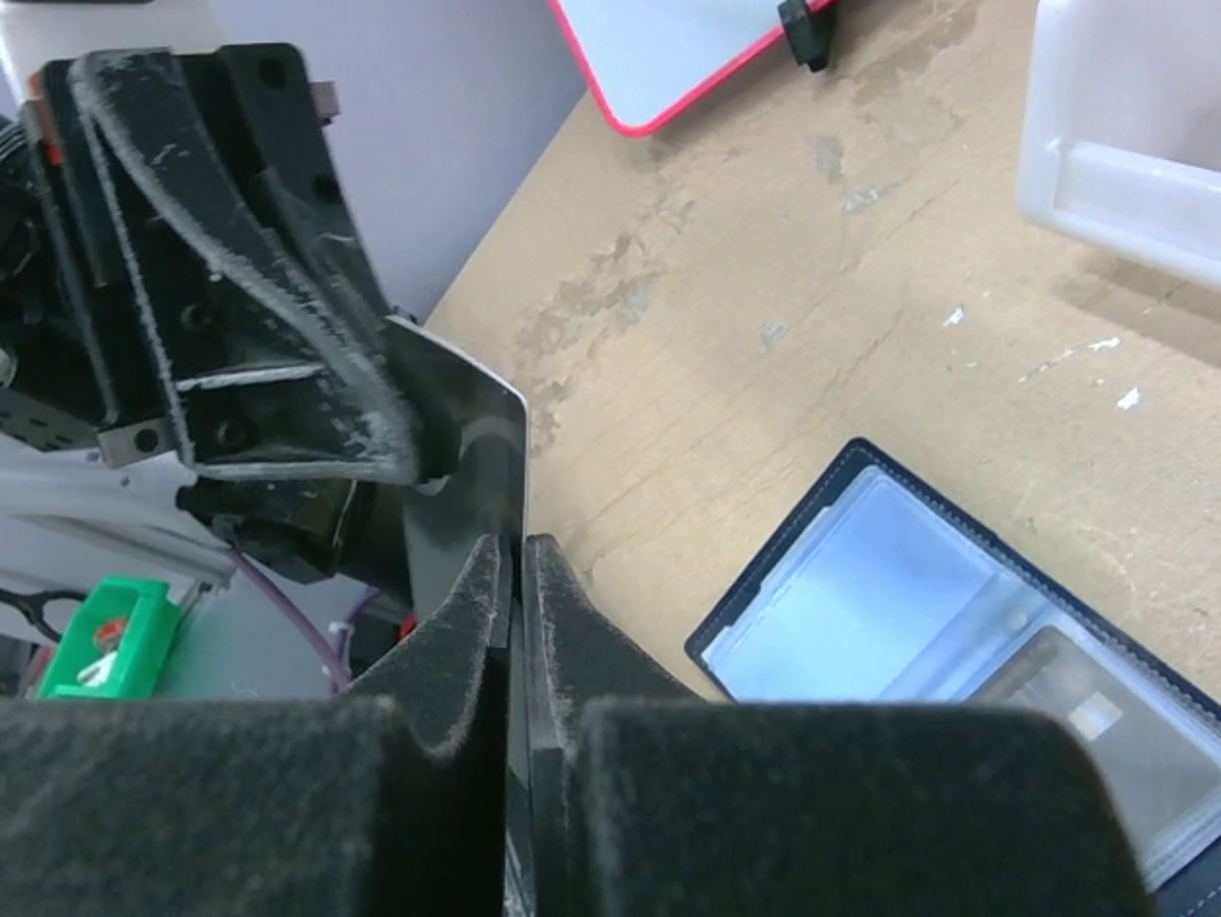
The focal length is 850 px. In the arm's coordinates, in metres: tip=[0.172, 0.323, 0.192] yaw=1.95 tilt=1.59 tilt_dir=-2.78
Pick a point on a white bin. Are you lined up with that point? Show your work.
White bin: pixel (1181, 127)
Spot straight below the gripper: (999, 777)
Error right in the picture ≈ 0.126 m
Error up in the picture ≈ 0.163 m
Picture right, in the arm's axes = (cos(yaw), sin(yaw)) = (cos(1.95), sin(1.95)) = (-0.370, 0.929)
Picture up, in the arm's axes = (-sin(yaw), cos(yaw)) = (-0.929, -0.370)
Move = error right × picture right + error up × picture up = 0.126 × (-0.370, 0.929) + 0.163 × (-0.929, -0.370) = (-0.198, 0.057) m
Goal = tip + move = (0.172, 0.323) + (-0.198, 0.057) = (-0.026, 0.380) m
Distance to move = √((-0.198)² + 0.057²) = 0.206 m
Lined up (within 0.02 m)? 0.206 ≥ 0.02, so no
